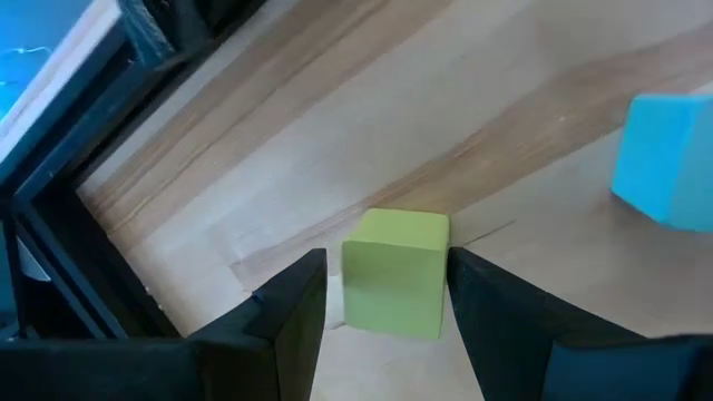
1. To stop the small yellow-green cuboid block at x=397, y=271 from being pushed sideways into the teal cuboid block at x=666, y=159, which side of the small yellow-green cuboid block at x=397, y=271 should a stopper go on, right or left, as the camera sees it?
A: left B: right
B: right
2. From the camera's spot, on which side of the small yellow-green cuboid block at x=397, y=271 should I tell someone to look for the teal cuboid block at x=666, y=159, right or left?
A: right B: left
A: right
